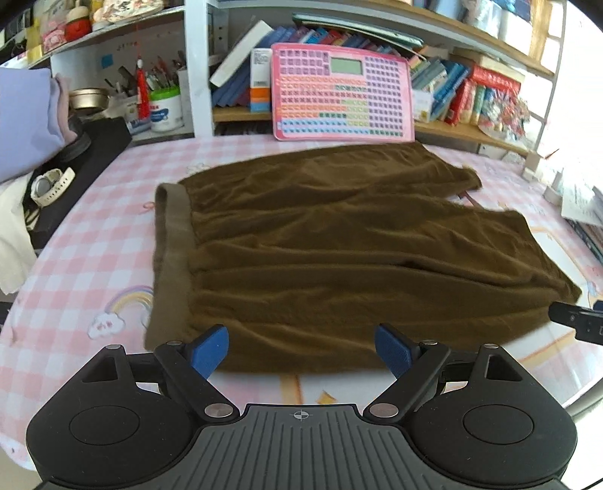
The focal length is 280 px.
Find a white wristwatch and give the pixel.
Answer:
(49, 185)

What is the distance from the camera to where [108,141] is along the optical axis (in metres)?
0.438

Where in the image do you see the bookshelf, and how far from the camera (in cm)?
[471,132], 61.6 cm

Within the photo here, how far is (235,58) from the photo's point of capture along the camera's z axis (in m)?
0.419

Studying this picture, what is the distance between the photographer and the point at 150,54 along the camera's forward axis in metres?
0.566

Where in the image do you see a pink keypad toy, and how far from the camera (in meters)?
[343,94], 0.498 meters

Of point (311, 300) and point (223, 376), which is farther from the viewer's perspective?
point (311, 300)

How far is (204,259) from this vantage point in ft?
0.791

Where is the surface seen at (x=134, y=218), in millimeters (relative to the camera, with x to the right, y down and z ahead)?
(-221, -54, 320)

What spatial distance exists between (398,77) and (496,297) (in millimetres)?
520

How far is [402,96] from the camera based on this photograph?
52.0cm

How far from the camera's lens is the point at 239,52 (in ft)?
1.364

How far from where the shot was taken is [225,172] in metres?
0.372

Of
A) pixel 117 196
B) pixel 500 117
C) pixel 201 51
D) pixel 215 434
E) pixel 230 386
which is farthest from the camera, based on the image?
pixel 500 117

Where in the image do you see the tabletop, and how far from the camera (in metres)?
[94,241], 0.285 metres

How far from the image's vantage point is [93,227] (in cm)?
30.5

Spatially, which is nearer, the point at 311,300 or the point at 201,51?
the point at 311,300

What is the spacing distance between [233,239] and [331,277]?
0.104 meters

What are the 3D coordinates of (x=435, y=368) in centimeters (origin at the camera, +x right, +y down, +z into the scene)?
(4.1, 3.4, 7.6)

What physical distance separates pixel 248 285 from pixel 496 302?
24.4 cm

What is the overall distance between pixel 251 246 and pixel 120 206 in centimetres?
23.6
